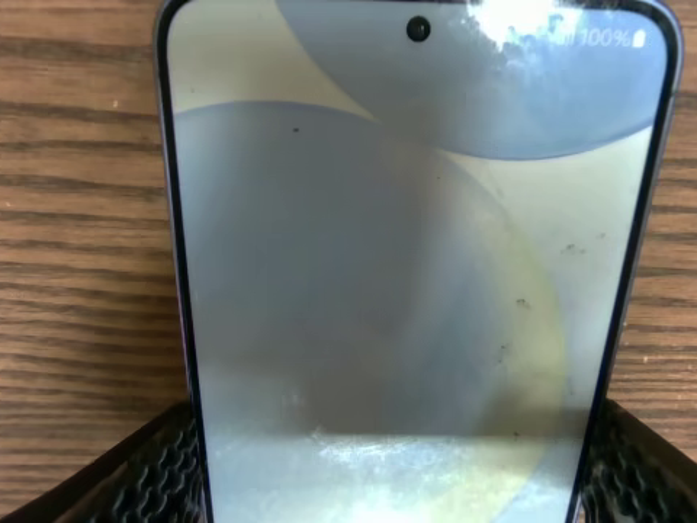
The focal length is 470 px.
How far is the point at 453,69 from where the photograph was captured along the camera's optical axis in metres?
0.062

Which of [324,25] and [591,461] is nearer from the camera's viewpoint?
[324,25]

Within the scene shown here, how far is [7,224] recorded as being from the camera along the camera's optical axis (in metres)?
0.089

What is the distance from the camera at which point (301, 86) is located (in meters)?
0.065

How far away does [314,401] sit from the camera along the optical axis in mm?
83

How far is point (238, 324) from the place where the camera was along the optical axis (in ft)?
0.257

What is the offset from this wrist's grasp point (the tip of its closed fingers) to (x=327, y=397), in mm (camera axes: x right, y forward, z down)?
(-8, -12, -10)

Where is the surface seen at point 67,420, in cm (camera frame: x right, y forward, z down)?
(-5.9, 10.2, 3.3)

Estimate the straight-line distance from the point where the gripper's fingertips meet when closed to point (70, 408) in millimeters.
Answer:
62

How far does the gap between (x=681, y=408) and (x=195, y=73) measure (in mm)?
108

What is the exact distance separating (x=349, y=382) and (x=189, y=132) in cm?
4.7

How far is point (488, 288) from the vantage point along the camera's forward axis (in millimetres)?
74

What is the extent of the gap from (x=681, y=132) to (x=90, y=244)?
10.5 cm

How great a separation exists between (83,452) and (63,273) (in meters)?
0.041

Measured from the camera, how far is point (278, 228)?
7.2cm

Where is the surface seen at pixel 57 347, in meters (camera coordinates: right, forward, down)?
(-0.058, 0.096, 0.017)

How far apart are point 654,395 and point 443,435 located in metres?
0.045

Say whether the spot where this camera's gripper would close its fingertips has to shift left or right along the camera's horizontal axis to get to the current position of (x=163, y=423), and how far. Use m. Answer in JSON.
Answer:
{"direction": "left", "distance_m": 0.036}

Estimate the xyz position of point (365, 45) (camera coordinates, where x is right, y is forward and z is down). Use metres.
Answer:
(0.002, 0.062, -0.029)

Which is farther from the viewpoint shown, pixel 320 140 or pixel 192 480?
pixel 192 480

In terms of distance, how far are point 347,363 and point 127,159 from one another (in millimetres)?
52

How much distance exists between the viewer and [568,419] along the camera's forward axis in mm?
82

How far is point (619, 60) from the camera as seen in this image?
2.39 inches

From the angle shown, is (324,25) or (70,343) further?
(70,343)
